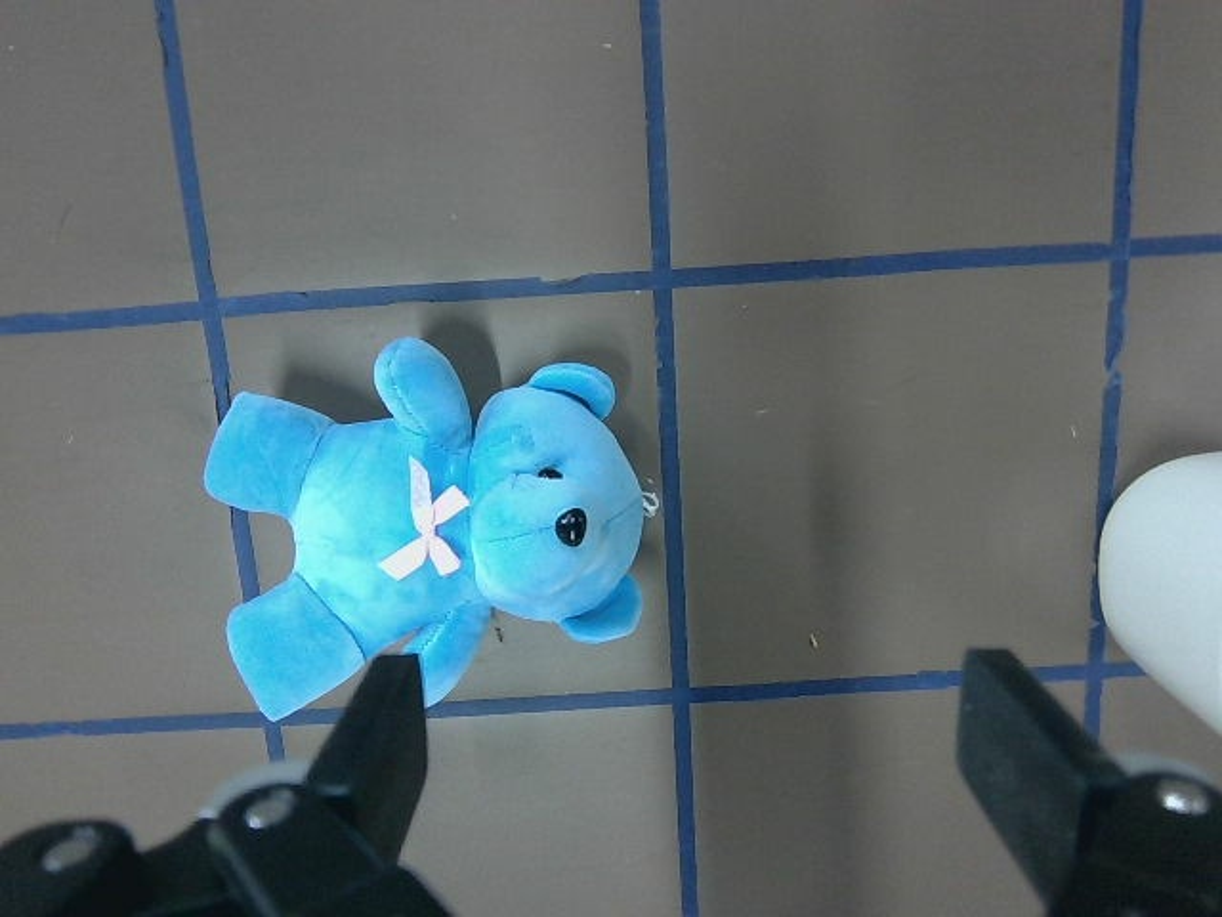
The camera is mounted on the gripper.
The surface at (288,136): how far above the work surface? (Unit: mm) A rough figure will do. 0 mm
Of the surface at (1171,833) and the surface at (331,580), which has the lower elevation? the surface at (331,580)
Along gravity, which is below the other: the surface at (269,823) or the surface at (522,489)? the surface at (522,489)
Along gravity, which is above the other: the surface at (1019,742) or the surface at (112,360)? the surface at (1019,742)
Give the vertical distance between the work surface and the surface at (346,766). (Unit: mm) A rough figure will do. 363 mm
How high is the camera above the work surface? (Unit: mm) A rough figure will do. 473 mm
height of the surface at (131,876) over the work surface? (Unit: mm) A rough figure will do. 380 mm
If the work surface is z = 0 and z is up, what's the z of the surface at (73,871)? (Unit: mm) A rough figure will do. 385 mm
